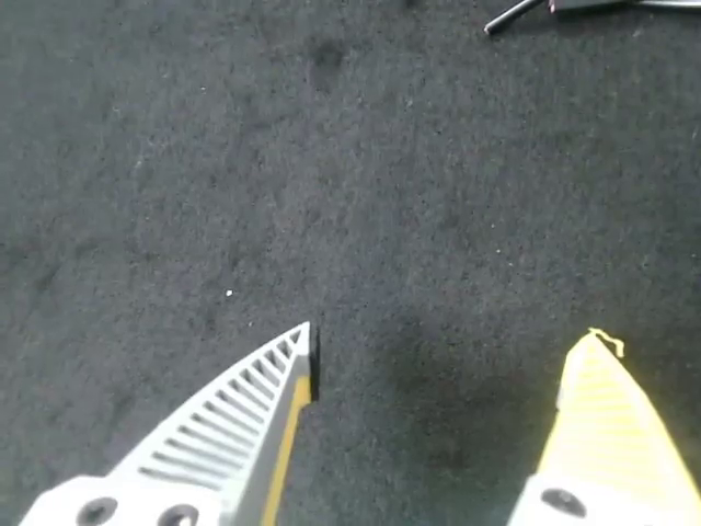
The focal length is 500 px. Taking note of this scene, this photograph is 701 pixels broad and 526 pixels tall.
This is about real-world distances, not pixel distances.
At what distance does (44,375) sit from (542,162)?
0.174 metres

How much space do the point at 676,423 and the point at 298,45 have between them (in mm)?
163

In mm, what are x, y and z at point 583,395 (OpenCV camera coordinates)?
(48, 27, 98)

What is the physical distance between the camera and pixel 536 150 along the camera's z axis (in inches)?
5.95

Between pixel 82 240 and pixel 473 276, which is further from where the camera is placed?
pixel 82 240

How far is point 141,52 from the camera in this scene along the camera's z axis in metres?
0.192

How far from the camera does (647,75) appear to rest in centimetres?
15.0

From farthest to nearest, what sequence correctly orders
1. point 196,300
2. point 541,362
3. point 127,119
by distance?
point 127,119 → point 196,300 → point 541,362

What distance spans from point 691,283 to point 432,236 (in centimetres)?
7.0

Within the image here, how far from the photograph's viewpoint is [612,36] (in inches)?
6.10

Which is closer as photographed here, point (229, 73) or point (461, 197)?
point (461, 197)

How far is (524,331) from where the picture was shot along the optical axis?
0.139m

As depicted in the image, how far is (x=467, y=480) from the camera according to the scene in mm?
133

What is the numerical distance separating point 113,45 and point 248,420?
0.555 ft

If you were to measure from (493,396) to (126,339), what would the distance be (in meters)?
0.116

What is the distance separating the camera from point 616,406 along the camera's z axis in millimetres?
94

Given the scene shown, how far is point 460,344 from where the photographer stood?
0.142m

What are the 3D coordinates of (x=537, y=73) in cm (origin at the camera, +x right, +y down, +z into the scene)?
(6.2, -5.7, 15.7)

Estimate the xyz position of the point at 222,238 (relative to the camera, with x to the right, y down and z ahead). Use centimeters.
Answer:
(-3.8, -0.6, 16.6)

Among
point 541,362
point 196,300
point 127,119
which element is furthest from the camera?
point 127,119

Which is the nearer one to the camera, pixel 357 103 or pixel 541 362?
pixel 541 362

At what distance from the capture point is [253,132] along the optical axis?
0.570 ft

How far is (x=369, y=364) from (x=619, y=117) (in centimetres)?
10.4
